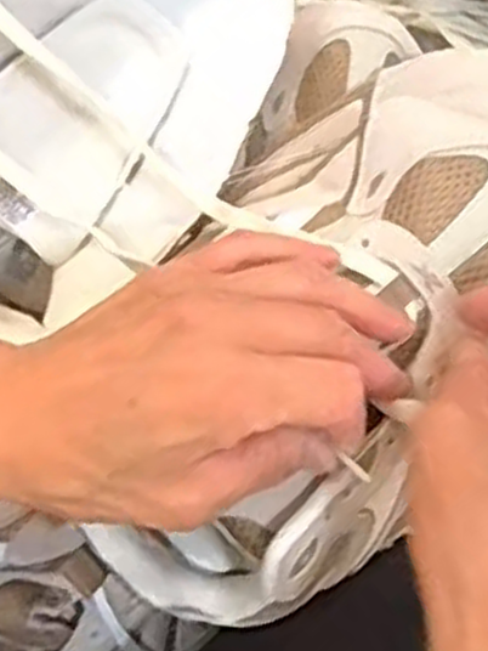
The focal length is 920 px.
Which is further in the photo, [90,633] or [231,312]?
[90,633]

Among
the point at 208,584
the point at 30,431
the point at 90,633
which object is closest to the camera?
the point at 30,431

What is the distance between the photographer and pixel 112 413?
0.281 metres

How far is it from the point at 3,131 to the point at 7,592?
0.210 m

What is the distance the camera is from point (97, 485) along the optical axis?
286mm

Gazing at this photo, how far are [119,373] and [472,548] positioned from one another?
0.110 metres

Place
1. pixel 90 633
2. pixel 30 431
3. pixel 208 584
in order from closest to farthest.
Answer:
pixel 30 431, pixel 208 584, pixel 90 633

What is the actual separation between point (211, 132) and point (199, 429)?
0.205 m

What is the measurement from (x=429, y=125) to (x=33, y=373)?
184 mm

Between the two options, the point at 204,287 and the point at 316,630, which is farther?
the point at 316,630

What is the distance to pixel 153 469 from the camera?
0.285 m

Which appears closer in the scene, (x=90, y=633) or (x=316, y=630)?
(x=316, y=630)

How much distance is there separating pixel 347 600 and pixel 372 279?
0.410 feet

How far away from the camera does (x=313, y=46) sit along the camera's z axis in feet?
1.483

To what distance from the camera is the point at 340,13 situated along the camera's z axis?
454mm

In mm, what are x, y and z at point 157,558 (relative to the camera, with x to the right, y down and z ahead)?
(-34, 86, 372)

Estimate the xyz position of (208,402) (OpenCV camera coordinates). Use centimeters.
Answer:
(-1.1, 2.1, 27.8)

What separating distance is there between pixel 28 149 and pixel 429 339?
0.207m

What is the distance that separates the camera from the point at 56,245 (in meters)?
0.447

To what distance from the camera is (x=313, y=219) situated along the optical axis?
379 mm

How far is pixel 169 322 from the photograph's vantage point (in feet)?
0.953

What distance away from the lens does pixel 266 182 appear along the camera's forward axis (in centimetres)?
42.3

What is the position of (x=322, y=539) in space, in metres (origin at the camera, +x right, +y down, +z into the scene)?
(0.027, 0.073, 0.347)
